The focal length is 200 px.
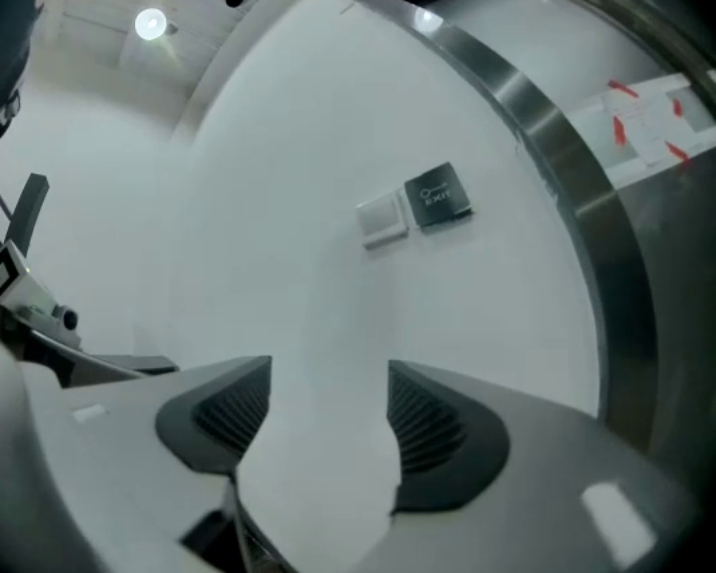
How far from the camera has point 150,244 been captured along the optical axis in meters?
1.660

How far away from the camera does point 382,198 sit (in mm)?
354

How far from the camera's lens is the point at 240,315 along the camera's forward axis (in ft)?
2.028

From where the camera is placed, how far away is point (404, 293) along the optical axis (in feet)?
1.096

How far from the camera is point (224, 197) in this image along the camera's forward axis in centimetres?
78.1

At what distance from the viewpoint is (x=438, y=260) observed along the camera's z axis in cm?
30.7

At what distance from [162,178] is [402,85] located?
10.650 feet

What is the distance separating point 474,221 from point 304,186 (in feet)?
1.354

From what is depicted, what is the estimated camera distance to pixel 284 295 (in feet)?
1.627

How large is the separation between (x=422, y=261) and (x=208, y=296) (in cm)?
93.5

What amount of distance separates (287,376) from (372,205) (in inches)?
17.80

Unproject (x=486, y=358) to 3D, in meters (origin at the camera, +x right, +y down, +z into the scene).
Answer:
(0.183, 0.104, 0.264)

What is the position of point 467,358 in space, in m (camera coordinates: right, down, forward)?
(0.160, 0.106, 0.278)

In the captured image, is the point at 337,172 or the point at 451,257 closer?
the point at 451,257

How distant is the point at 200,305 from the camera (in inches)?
33.98

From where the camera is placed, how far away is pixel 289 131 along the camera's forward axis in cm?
54.1

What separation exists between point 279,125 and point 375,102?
44.1cm

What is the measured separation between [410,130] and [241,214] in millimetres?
650

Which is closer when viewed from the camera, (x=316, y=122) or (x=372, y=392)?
(x=372, y=392)

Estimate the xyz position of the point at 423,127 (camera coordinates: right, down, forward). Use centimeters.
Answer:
(13.5, -29.8, 31.3)

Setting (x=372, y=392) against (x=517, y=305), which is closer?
(x=517, y=305)

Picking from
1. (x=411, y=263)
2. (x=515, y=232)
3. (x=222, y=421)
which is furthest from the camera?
(x=411, y=263)

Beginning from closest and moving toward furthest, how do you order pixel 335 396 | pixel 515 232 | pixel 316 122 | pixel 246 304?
pixel 515 232, pixel 335 396, pixel 316 122, pixel 246 304
